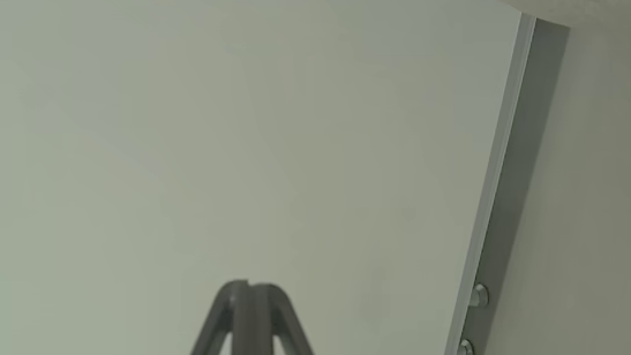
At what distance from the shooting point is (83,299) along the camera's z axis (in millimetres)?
686

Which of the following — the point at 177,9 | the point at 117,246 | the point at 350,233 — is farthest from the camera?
the point at 350,233

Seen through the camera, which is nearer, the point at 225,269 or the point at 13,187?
the point at 13,187

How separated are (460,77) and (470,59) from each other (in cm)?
2.2

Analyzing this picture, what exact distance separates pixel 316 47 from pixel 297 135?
0.329 ft

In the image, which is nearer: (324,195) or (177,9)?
(177,9)

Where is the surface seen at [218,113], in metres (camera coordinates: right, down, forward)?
(-0.112, -0.072, 0.657)

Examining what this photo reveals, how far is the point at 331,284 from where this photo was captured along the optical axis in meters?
0.772

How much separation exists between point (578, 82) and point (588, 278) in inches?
9.10

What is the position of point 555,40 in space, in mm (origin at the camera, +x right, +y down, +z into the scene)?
(289, -163, 765)

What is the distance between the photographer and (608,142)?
2.240 feet

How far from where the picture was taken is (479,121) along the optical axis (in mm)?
742

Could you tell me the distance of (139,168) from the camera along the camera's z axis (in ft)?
2.141

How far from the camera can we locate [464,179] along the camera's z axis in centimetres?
76.5

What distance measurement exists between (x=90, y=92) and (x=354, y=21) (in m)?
0.300

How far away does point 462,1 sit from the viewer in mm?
685

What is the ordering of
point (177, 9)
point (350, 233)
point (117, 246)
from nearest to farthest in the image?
1. point (177, 9)
2. point (117, 246)
3. point (350, 233)

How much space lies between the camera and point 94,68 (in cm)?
60.5

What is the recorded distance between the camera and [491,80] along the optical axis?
72.6 centimetres

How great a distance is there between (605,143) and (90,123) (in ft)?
1.885

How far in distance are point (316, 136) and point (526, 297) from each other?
1.239ft

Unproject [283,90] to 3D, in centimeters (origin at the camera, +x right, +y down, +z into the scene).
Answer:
(-3.8, -9.7, 66.7)
